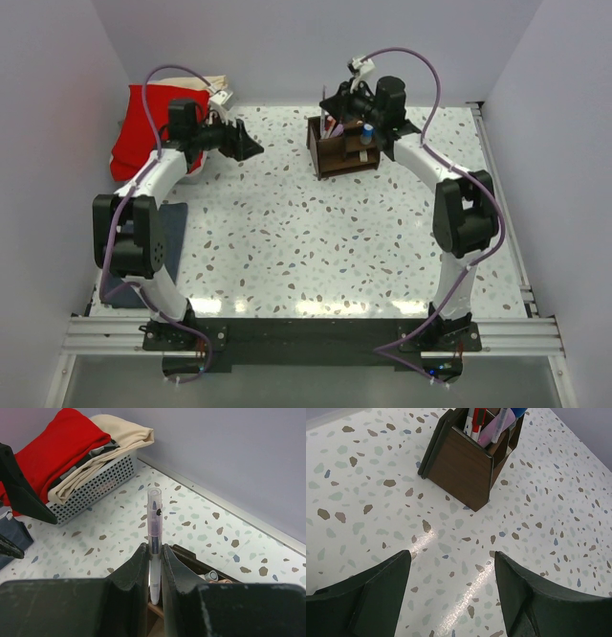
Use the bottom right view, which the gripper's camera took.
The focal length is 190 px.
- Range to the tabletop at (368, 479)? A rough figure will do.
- Maybe 13 inches.
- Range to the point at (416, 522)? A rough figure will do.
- Maybe 13 inches.
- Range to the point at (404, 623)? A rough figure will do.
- Maybe 11 inches.
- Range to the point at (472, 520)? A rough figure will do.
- Maybe 15 inches.
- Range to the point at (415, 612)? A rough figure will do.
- Maybe 11 inches.
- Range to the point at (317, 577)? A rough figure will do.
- Maybe 10 inches.
